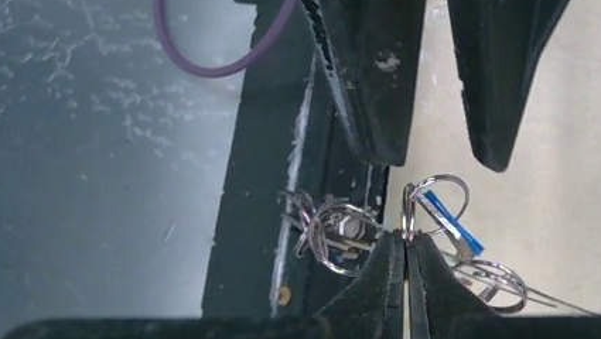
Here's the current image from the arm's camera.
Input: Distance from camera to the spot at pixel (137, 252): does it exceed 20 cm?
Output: Yes
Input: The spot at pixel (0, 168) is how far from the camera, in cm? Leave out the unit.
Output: 48.0
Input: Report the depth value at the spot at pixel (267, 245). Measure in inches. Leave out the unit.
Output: 17.1
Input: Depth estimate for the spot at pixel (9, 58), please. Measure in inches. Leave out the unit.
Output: 19.3
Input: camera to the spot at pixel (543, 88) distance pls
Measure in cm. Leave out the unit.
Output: 41.3
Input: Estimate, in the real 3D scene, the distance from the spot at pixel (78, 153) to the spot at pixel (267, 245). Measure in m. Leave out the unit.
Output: 0.152
